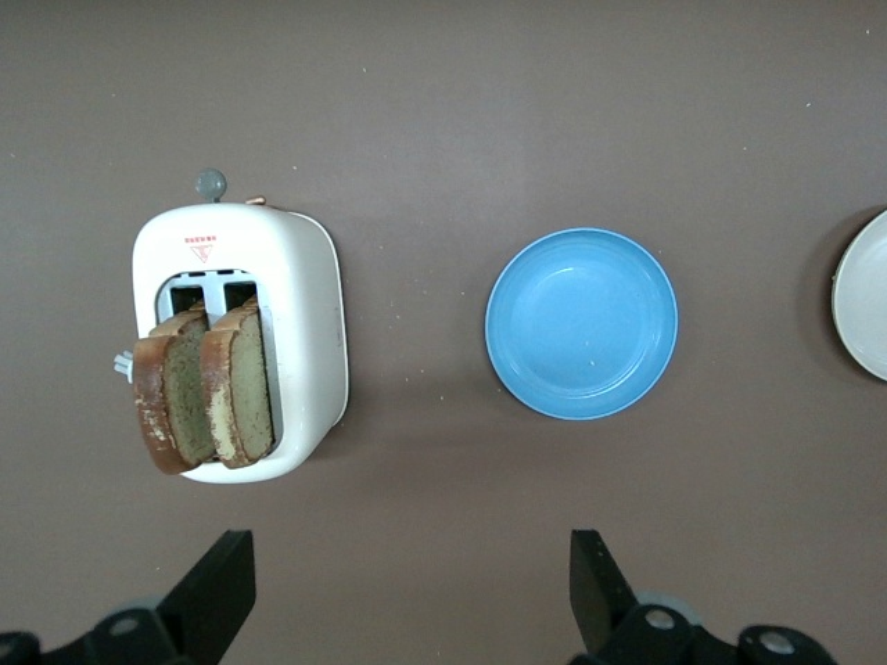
Input: Find the distance between the blue plate at (584, 305) and the camera. Measure in centimeters. Digits only.
Output: 56
Input: Report the horizontal and vertical correction that brings the gripper in line with the blue plate at (584, 305). Measure in centimeters. Digits only. Use signs: + is right and up.
Output: +15, +6
